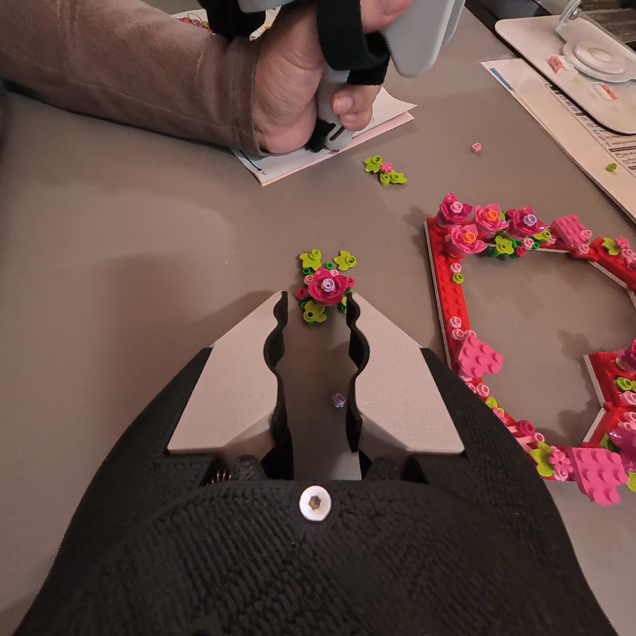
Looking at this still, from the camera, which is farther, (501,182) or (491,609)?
(501,182)

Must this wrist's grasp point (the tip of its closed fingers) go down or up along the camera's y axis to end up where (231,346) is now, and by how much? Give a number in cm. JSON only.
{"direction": "down", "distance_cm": 2.4}

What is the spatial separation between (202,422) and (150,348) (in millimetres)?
105

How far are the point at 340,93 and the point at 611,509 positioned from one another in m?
0.281

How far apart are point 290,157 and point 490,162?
181 millimetres

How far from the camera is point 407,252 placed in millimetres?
194

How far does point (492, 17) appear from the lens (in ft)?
1.175

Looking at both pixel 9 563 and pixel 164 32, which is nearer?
pixel 9 563

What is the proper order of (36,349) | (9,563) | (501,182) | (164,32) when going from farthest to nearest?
1. (501,182)
2. (164,32)
3. (36,349)
4. (9,563)

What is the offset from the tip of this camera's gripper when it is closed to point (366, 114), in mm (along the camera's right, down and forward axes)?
(34, -130, 35)

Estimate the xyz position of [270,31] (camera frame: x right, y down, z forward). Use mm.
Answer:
(-27, -162, 151)

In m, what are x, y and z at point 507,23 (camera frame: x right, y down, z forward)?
(0.245, -0.380, 0.345)

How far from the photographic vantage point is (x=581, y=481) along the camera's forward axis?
0.415 ft

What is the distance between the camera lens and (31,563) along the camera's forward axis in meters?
0.112

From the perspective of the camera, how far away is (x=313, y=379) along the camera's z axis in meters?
0.153

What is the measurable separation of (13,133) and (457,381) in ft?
1.106

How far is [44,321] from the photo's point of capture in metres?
0.151

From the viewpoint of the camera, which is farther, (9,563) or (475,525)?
(9,563)

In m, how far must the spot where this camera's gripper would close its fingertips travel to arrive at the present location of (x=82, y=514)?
0.122

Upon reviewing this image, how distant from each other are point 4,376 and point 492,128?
416mm

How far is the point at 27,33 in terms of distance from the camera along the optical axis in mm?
174

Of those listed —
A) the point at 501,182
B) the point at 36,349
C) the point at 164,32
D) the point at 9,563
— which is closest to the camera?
the point at 9,563

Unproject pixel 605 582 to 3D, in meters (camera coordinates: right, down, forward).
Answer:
(0.139, 0.127, 0.129)

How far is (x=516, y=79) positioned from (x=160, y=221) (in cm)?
40.5

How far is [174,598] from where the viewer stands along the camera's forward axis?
4.0 cm

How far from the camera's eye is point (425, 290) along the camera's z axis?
18.4cm

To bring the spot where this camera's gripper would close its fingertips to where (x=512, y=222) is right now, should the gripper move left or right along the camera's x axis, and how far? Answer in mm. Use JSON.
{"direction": "right", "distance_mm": 128}
